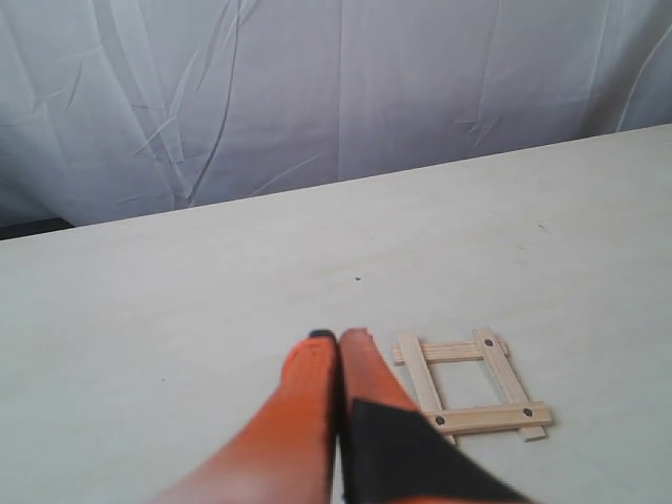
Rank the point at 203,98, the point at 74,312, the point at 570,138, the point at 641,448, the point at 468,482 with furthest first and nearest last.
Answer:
the point at 570,138 → the point at 203,98 → the point at 74,312 → the point at 641,448 → the point at 468,482

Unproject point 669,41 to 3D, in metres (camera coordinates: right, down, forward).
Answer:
(0.579, -0.325, 0.902)

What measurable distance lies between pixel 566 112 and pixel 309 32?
516mm

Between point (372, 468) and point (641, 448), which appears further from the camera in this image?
point (641, 448)

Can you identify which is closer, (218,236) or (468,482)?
(468,482)

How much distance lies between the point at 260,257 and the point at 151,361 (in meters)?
0.171

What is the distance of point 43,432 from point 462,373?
35.4cm

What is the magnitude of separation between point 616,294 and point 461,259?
16.8 cm

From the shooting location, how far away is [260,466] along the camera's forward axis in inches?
2.60

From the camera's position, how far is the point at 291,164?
0.830m

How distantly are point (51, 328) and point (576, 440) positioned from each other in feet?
1.572

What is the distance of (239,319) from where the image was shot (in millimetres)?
517

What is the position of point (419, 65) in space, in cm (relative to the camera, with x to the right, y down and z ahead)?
(12.9, -24.9, 79.2)

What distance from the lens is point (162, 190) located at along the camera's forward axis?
789mm

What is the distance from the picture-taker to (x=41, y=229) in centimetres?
80.6

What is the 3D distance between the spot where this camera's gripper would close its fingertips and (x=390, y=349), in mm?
389

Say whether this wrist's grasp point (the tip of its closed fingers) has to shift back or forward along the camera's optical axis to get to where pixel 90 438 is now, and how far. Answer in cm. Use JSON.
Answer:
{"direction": "forward", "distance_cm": 29.1}

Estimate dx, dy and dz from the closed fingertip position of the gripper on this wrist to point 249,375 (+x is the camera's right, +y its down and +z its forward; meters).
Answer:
(-0.078, 0.099, 0.344)

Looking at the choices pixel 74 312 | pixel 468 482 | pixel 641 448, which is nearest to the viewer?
pixel 468 482

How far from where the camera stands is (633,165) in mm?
816

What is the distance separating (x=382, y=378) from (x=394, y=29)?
72.5cm

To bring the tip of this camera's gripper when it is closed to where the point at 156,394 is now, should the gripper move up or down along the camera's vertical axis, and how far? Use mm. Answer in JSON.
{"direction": "down", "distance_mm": 109}

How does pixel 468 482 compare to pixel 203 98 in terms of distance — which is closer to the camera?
pixel 468 482

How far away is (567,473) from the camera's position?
0.403m

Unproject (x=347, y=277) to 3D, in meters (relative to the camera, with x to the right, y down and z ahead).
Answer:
(0.014, 0.054, 0.576)

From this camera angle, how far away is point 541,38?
2.688 feet

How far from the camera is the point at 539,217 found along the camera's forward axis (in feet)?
2.257
